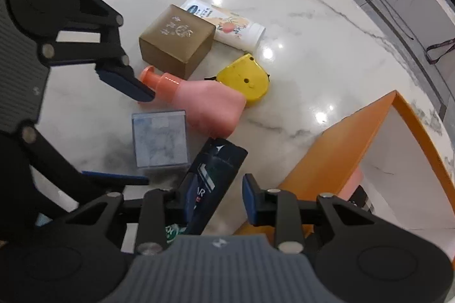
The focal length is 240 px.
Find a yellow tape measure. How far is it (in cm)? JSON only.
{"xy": [244, 76], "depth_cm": 25.0}
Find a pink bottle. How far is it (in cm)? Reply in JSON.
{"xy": [212, 106], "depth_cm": 20.9}
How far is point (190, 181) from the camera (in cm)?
12.0
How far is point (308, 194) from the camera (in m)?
0.154
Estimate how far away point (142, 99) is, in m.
0.175
